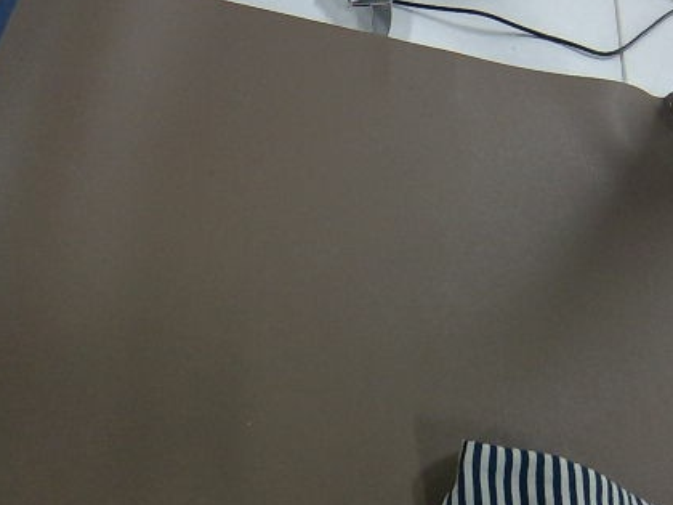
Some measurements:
Query: Range to the spot at column 566, row 255?
Result: Measured from the camera, the spot at column 566, row 255 is 37.2cm away.
Query: 77cm — is the spot at column 497, row 292 closer than that to the camera? Yes or no?
Result: yes
Query: For this image, determine the depth of the spot at column 359, row 266.
Result: In this image, the depth of the spot at column 359, row 266 is roughly 34.7cm.
Query: depth of the spot at column 122, row 476
Result: The z-distance from the camera to the spot at column 122, row 476 is 27.8cm.
Query: More than 20cm between the camera and the spot at column 577, row 204? Yes or no?
Result: yes
Query: distance from camera to the spot at column 596, row 289?
Result: The estimated depth of the spot at column 596, row 289 from the camera is 36.5cm.
